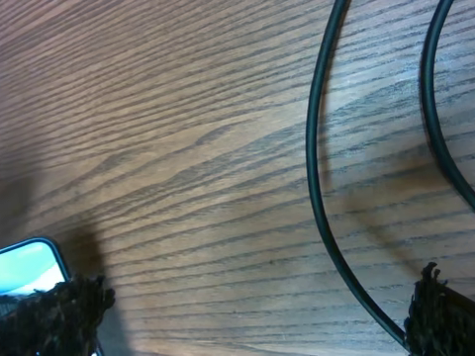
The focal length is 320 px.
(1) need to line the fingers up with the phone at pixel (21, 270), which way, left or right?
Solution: Left.
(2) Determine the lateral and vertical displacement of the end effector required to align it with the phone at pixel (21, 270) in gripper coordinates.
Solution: Left 135 millimetres / down 52 millimetres.
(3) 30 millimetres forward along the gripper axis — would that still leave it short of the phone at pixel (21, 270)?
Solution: Yes.
